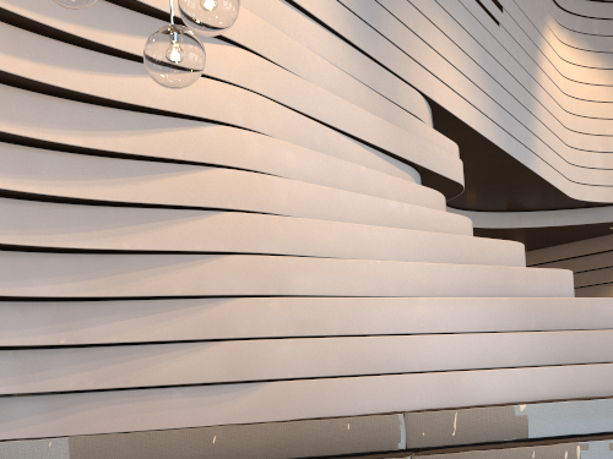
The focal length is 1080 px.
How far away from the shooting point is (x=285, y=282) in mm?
4670

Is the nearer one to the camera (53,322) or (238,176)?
(53,322)

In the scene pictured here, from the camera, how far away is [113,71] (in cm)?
419

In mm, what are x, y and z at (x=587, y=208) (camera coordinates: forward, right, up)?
(11825, 3037, 213)

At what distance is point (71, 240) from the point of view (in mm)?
4154

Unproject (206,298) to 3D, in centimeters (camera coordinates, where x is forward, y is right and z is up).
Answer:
(460, -43, -29)

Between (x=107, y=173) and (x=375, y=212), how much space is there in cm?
163

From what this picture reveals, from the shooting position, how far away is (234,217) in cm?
457

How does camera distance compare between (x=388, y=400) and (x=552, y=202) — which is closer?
(x=388, y=400)

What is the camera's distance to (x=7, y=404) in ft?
13.7

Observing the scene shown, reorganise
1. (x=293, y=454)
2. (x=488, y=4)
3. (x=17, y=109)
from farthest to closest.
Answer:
(x=488, y=4) → (x=293, y=454) → (x=17, y=109)

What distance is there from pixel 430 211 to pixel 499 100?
3202 mm

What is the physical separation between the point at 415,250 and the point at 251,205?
3.54 ft

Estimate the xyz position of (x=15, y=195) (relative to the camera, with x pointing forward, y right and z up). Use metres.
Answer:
(4.02, -1.07, 0.12)

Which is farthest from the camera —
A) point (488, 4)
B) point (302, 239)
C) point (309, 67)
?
point (488, 4)

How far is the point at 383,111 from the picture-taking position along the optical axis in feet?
20.7

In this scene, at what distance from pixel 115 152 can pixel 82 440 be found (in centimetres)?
115

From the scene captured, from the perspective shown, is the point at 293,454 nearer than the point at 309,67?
Yes

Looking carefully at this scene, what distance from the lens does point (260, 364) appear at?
178 inches

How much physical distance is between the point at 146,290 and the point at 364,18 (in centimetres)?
250

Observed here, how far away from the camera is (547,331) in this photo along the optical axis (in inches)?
223

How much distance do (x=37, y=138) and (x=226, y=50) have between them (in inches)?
41.4

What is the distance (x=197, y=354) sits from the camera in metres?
4.43
